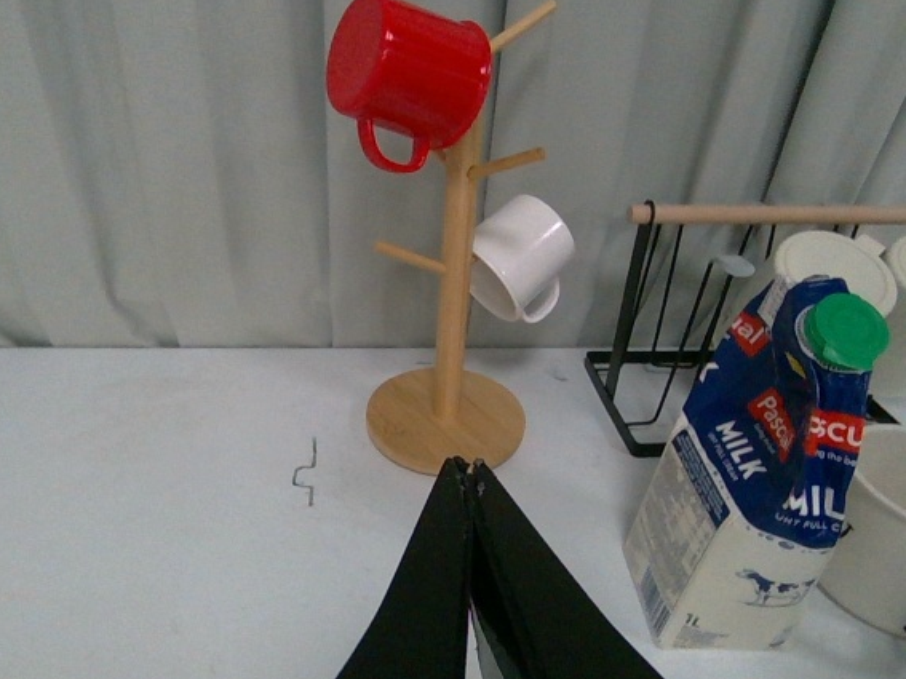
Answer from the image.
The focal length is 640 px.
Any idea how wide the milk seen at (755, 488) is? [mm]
About 93 millimetres.
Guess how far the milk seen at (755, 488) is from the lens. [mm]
About 286 millimetres.
